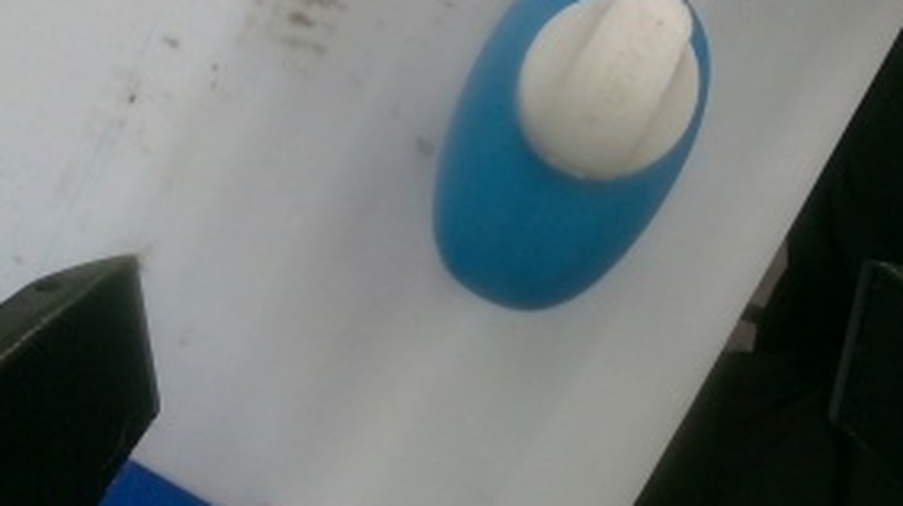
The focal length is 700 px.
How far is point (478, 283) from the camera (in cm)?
17.0
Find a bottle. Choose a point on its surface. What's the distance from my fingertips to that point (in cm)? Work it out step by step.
Where the fingertips would meet: pixel (482, 302), depth ~ 11.4 cm
Bottle: pixel (561, 145), depth ~ 13.0 cm
Ahead = object depth - fingertip depth = 13.0 - 11.4 = 1.6 cm
Right of the fingertips ~ 1.6 cm
Down from the fingertips ~ -2.8 cm
Distance = sqrt(ahead**2 + right**2 + down**2) = sqrt(1.6**2 + 1.6**2 + (-2.8)**2) = 3.6 cm
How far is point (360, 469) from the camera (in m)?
0.326
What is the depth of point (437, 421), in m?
0.323
